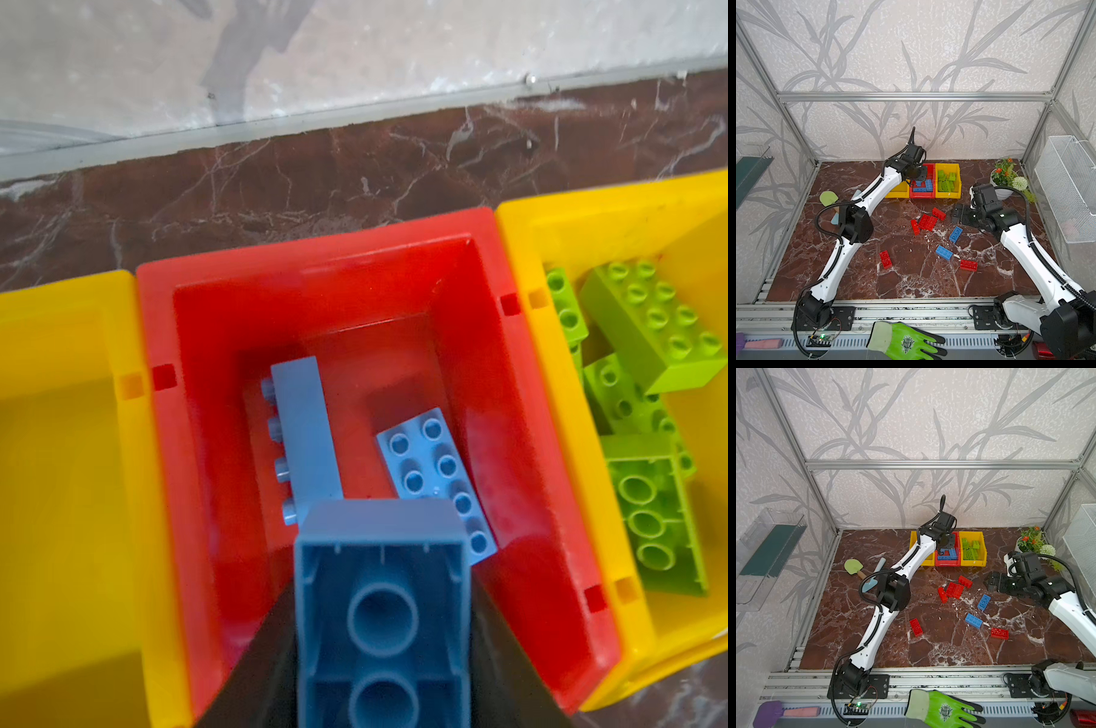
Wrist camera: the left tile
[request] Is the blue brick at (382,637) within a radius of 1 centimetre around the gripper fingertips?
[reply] nope
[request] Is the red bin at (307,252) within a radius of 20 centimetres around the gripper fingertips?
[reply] yep
